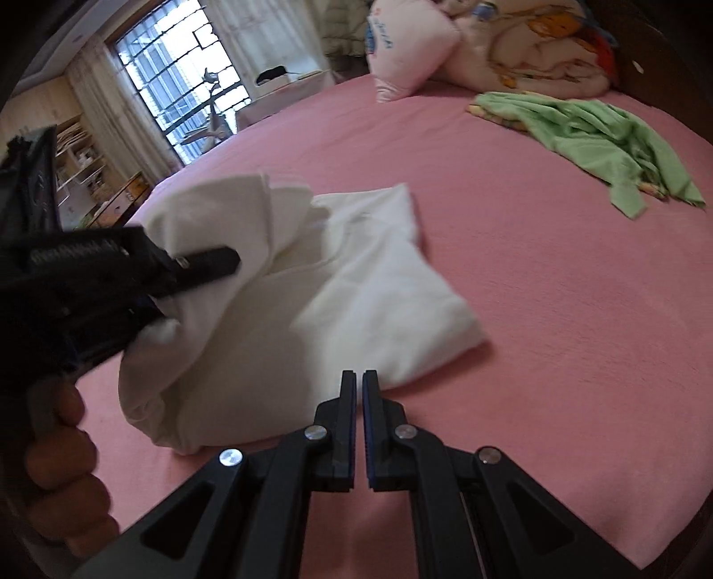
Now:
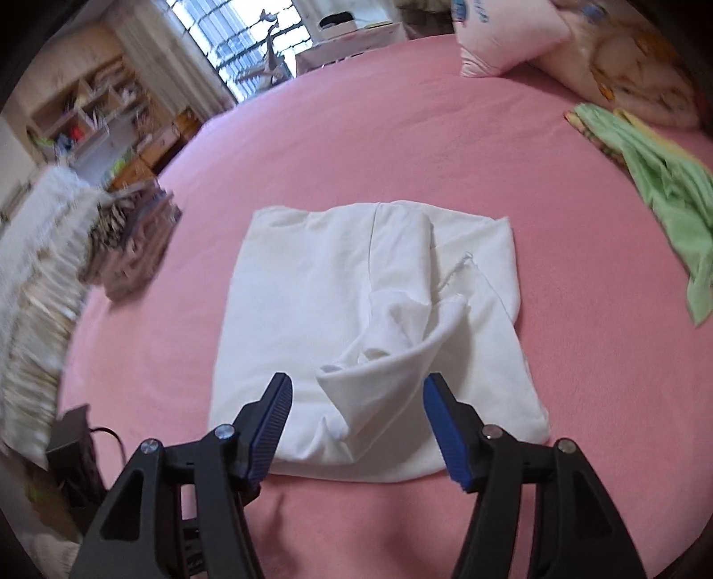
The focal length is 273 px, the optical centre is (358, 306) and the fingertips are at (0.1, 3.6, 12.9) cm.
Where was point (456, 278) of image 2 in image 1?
[355, 229]
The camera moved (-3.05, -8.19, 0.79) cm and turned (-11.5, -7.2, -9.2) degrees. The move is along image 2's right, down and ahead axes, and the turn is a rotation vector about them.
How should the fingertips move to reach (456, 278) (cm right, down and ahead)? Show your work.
In image 1: (355, 229)
Lens distortion: small
With the camera's turn undone = (355, 229) rotated by (11.5, 7.2, 9.2) degrees = (409, 168)
Shift in y = 168 - 278 = -110 px
Pixels from centre = 168 - 306 = -138 px
Depth = (focal length * move down - pixels from centre * move ahead) / shift = (273 * (-8.19) - (-138) * 0.79) / (-110) = (-2235.87 - (-109.02)) / (-110) = -2126.85 / (-110) = 19.3 cm
Right of the camera ≈ 7.3 cm
Down from the camera ≈ -2.2 cm
Offset = (right, down, depth) - fingertips = (7.3, -2.2, 19.3) - (0.1, 3.6, 12.9) = (7.2, -5.8, 6.4) cm
If I closed now, would that point be between the fingertips? no
